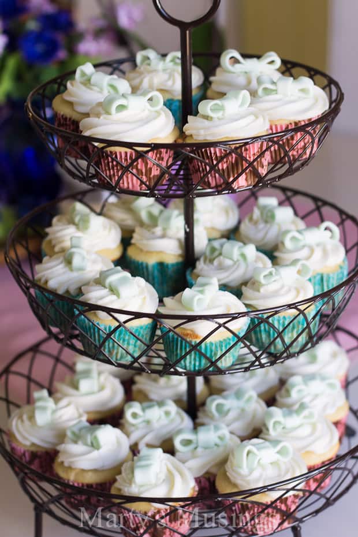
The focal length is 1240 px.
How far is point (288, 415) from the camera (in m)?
1.071
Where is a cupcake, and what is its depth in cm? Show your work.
Position in the image: (230, 155)
Opposite edges: (224, 187), (230, 92)
Size in pixels = sqrt((230 - 224)**2 + (187 - 92)**2) = 95 px
True size ~ 7.4 cm
Depth = focal length * true size / size in pixels = 1240 * 7.4 / 95 = 96.6 cm
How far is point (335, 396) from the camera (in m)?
1.132
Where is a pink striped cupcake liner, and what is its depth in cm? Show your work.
Position in the image: (229, 165)
Opposite edges: (190, 169), (267, 161)
Size in pixels = sqrt((267 - 190)**2 + (169 - 161)**2) = 77 px
True size ~ 6.1 cm
Depth = focal length * true size / size in pixels = 1240 * 6.1 / 77 = 98.2 cm
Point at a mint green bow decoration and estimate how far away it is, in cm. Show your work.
Position in the image: (249, 62)
Opposite edges: (220, 61), (280, 63)
Size in pixels = sqrt((280 - 220)**2 + (63 - 61)**2) = 60 px
True size ~ 5.1 cm
Depth = focal length * true size / size in pixels = 1240 * 5.1 / 60 = 105.4 cm
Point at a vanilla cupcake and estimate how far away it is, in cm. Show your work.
Position in the image: (128, 131)
Opposite edges: (129, 94), (133, 189)
Size in pixels = sqrt((133 - 129)**2 + (189 - 94)**2) = 95 px
True size ~ 7.3 cm
Depth = focal length * true size / size in pixels = 1240 * 7.3 / 95 = 95.3 cm
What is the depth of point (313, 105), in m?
0.998
